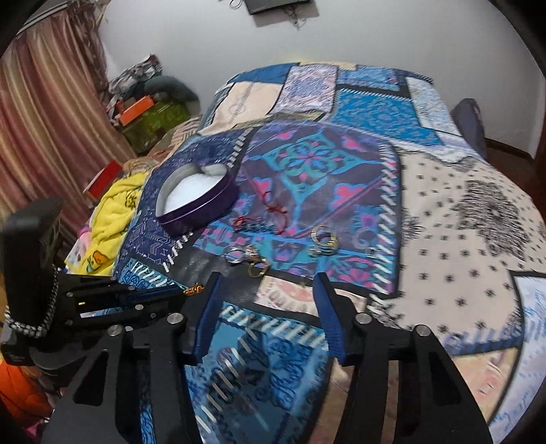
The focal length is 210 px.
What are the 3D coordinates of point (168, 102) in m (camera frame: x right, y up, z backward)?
(-0.779, 0.983, -1.336)

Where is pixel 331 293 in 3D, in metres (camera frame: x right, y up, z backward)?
(0.031, -0.032, -0.094)

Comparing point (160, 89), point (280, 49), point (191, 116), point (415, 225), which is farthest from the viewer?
point (191, 116)

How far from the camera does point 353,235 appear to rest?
0.179 m

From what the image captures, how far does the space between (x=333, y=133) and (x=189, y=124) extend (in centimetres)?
98.2

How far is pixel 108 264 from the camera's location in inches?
15.73

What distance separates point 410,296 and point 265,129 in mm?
279

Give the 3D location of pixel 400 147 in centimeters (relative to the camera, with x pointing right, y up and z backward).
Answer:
(18.2, 10.7, -23.0)

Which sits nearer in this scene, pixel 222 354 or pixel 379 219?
pixel 222 354

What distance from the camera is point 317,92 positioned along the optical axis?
0.502 metres

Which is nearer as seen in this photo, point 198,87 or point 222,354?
point 222,354

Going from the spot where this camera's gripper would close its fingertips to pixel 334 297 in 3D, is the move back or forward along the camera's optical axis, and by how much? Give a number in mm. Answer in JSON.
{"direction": "back", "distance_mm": 38}

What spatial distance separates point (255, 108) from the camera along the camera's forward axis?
20.99 inches

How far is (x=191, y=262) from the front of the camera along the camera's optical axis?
0.196 metres

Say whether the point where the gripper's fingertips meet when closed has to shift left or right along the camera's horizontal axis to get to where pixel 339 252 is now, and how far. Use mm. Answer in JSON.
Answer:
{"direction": "right", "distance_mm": 62}

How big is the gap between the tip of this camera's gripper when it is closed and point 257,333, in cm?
4.1

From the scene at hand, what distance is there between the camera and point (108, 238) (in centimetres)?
42.3

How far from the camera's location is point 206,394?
0.337 feet

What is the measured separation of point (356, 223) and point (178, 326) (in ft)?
0.548

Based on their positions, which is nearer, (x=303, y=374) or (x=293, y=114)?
(x=303, y=374)

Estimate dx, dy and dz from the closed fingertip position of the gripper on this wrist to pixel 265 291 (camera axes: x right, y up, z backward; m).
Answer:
(-0.002, -0.016, -0.034)

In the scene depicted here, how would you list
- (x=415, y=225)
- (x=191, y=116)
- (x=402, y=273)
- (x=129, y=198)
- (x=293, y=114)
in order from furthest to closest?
(x=191, y=116) → (x=129, y=198) → (x=293, y=114) → (x=415, y=225) → (x=402, y=273)

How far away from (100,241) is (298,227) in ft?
1.681

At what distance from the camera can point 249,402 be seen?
0.103 metres

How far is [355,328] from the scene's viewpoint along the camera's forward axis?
0.071m

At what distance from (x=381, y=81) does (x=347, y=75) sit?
105 millimetres

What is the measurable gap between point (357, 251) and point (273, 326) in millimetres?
94
